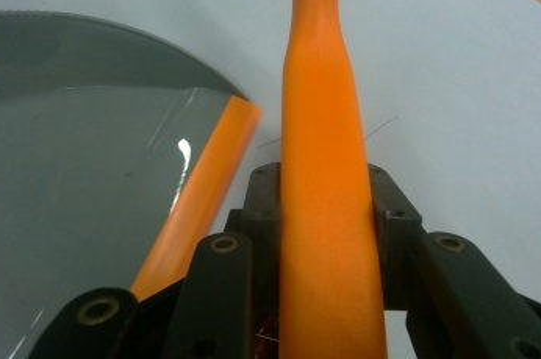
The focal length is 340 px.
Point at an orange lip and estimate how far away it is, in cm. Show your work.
Location: (197, 195)
Edge pixels: (180, 194), (216, 212)
Size in the image = sqrt((216 - 180)^2 + (212 - 194)^2) = 40 px
Physical size: about 1.8 cm
Depth = focal length * physical size / size in the image = 340 * 1.8 / 40 = 15.3 cm
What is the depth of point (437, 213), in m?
0.154
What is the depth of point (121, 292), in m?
0.061
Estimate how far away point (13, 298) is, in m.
0.131
